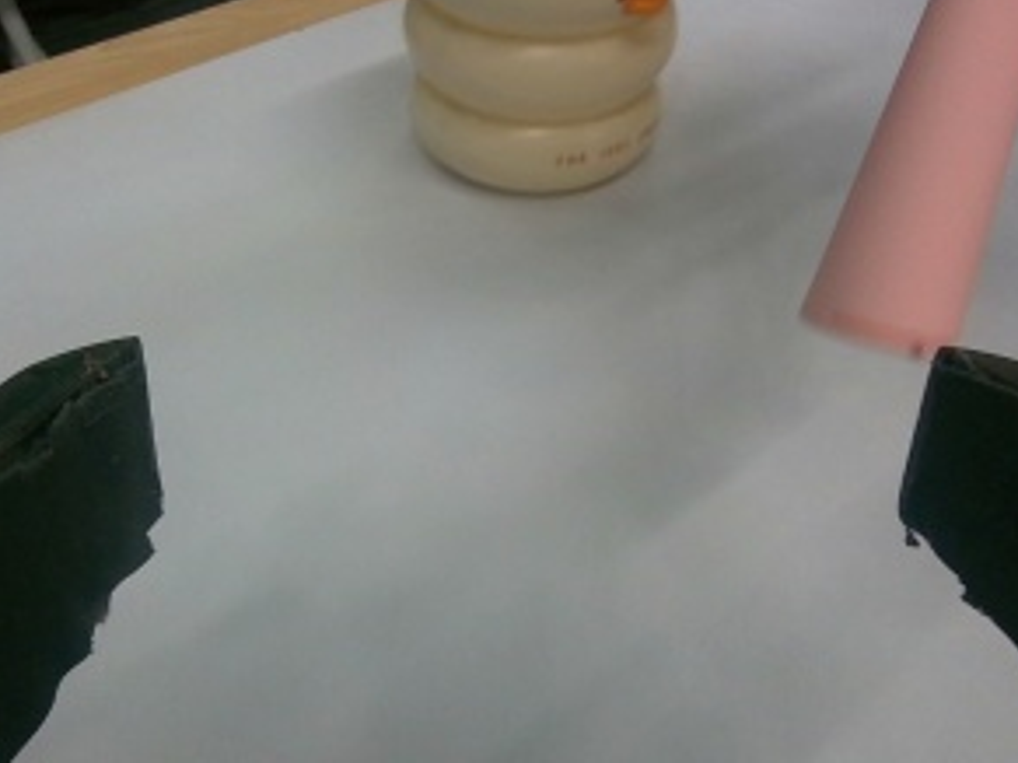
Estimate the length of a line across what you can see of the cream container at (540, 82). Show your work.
Physical span ≈ 9.4 cm
Edges: (411, 59), (669, 59)
Span in pixels = 669 − 411 = 258 px
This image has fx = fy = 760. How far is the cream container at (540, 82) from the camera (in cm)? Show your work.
Distance from the camera = focal length × physical span ÷ span in pixels = 760 × 9.4 ÷ 258 = 27.7 cm
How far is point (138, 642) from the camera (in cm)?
19.0
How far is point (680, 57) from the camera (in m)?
0.367
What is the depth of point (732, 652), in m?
0.185
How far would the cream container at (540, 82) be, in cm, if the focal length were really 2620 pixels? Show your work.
Distance from the camera = focal length × physical span ÷ span in pixels = 2620 × 9.4 ÷ 258 = 95.5 cm
